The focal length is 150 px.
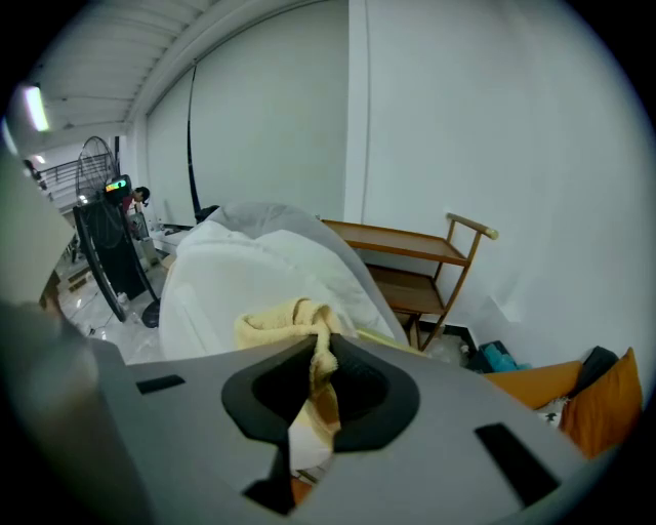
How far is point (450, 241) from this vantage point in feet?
2.110

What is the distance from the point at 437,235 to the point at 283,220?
772 mm

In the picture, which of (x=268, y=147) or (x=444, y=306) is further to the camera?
(x=268, y=147)

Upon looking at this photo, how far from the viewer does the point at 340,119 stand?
74.1 cm

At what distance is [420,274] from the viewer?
2.553 ft

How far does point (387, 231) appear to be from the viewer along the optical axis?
716 mm

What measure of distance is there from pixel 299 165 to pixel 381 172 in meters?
0.566

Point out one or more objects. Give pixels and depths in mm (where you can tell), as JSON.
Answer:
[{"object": "white padding", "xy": [247, 271]}, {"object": "yellow cloth", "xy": [279, 327]}, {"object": "wooden rack", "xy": [411, 247], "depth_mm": 501}]

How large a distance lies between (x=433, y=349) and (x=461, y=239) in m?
0.763

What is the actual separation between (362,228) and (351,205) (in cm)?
14.5

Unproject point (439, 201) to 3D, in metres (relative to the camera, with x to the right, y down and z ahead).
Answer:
(0.541, -0.285, 0.644)

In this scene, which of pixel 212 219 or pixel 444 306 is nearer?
pixel 212 219

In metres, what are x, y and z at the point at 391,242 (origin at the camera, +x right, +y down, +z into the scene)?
(0.225, -0.061, 0.543)

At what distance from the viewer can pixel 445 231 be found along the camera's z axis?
0.686 metres

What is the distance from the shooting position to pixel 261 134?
0.902 meters

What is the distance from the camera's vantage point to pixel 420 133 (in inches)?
21.27

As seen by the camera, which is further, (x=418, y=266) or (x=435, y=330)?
(x=418, y=266)

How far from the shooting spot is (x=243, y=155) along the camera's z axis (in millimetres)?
1011
